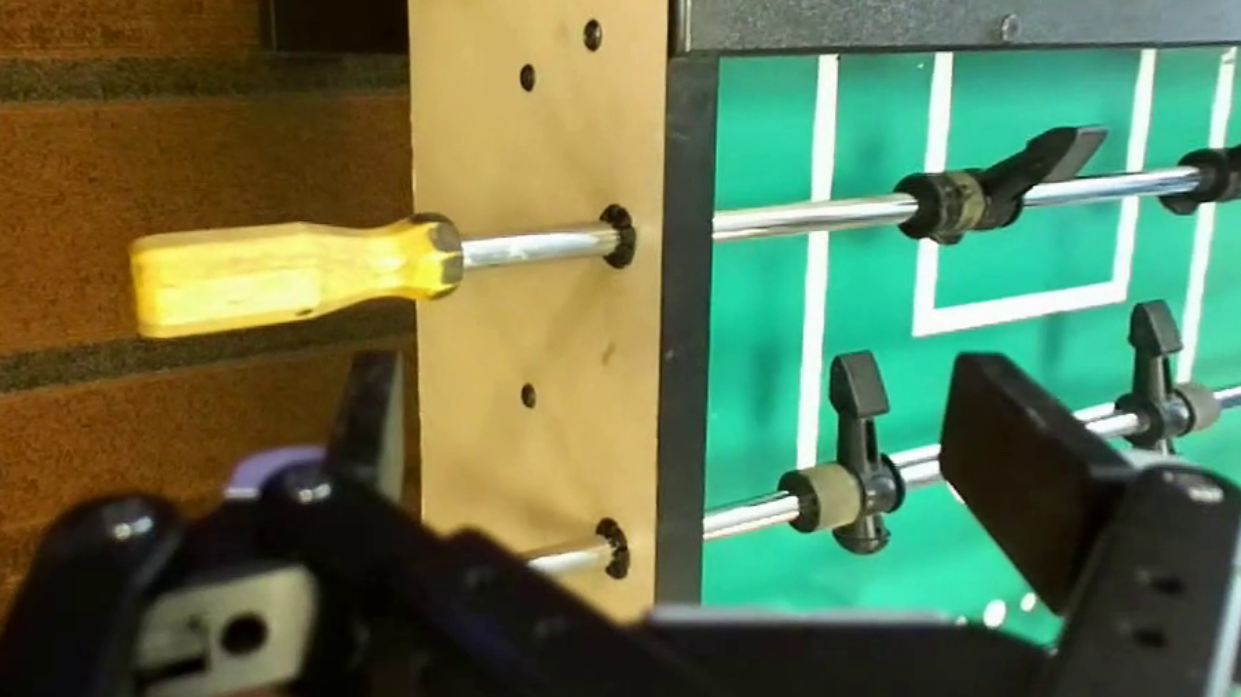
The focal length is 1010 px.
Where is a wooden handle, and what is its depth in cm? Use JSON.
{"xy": [268, 275], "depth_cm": 36.8}
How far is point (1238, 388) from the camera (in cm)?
81.4
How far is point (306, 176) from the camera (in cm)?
124.5
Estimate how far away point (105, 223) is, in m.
1.156
